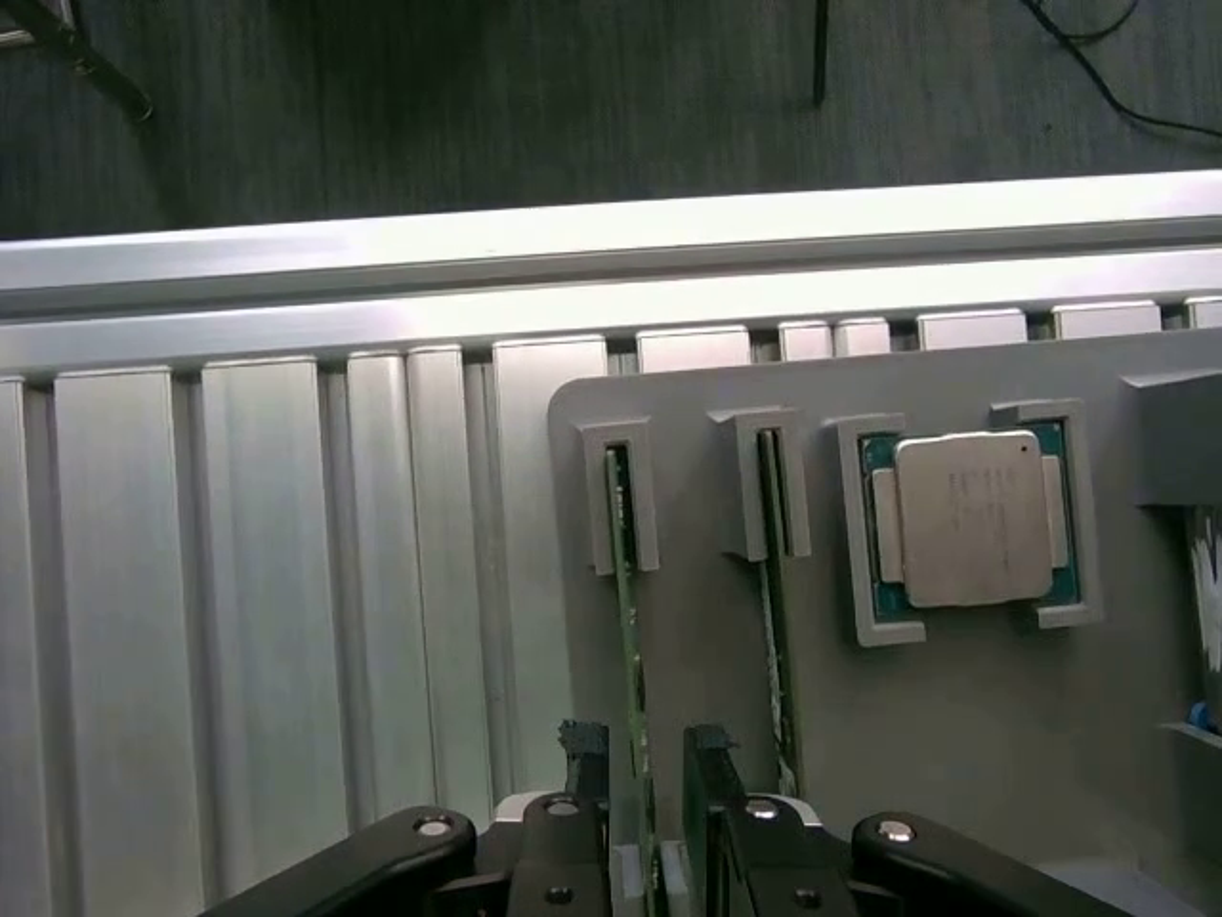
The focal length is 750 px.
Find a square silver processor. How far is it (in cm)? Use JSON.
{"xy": [967, 516], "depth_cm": 18.8}
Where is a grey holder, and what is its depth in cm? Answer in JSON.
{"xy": [993, 767], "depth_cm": 20.0}
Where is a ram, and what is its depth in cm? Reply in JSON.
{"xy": [627, 629], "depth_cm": 17.6}
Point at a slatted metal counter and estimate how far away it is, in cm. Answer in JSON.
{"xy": [268, 575], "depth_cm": 20.2}
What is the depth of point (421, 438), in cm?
20.5
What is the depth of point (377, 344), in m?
0.21
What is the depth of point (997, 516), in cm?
18.8
